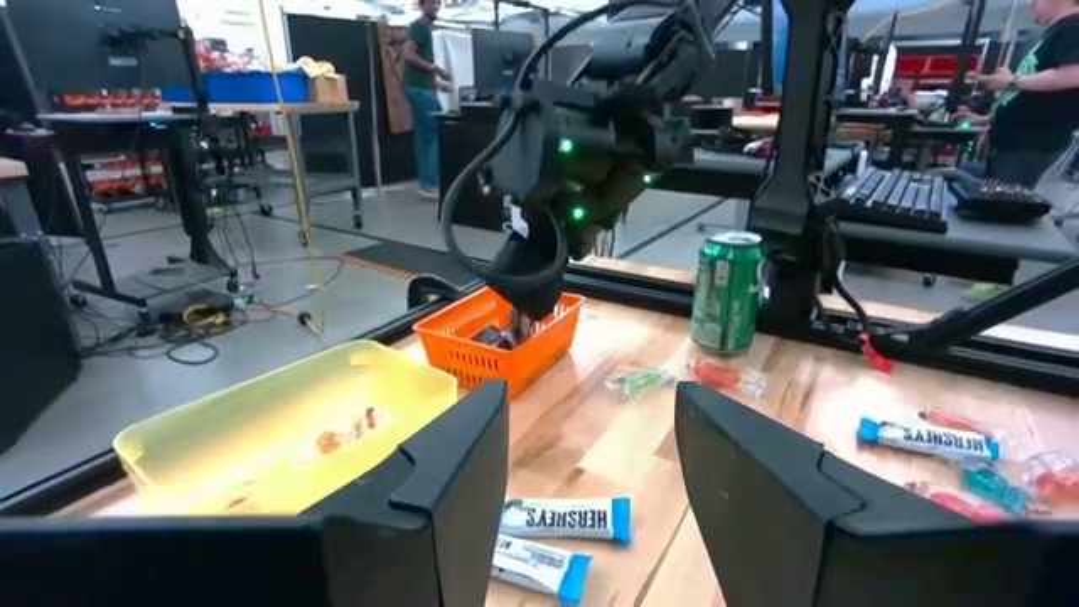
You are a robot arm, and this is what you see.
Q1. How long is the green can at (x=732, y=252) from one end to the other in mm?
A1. 126 mm.

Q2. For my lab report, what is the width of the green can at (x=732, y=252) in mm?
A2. 65 mm.

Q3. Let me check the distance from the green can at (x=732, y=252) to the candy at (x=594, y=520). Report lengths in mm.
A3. 311 mm.

